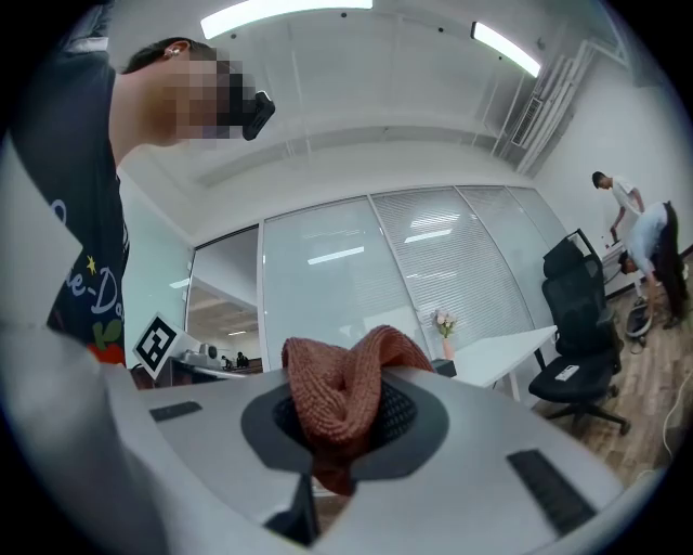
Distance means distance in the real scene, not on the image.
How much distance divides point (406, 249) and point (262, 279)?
1278 mm

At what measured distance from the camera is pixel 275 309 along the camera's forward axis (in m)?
1.203

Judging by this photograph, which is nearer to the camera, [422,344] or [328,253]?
[422,344]

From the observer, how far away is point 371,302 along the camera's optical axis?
3.919 feet

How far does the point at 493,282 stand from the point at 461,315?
1.739 feet

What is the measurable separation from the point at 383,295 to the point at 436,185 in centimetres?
164.5

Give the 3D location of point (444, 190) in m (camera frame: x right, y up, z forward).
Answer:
(1.226, 1.079, 1.758)

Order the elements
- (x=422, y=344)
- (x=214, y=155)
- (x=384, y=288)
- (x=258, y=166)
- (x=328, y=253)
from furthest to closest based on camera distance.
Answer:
1. (x=258, y=166)
2. (x=214, y=155)
3. (x=328, y=253)
4. (x=384, y=288)
5. (x=422, y=344)

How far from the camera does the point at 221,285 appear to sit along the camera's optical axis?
1.749m

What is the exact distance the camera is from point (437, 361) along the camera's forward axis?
69.6cm

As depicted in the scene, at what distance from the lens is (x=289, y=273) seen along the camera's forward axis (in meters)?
1.327

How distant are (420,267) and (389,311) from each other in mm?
473

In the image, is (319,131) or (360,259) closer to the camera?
(360,259)

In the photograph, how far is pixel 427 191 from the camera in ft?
5.705

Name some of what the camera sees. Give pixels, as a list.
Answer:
- cloth (341, 402)

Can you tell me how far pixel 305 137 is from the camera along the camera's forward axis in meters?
1.874

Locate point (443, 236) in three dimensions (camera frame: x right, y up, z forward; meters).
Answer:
(0.931, 0.375, 1.437)

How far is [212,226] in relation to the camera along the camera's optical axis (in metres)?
1.636
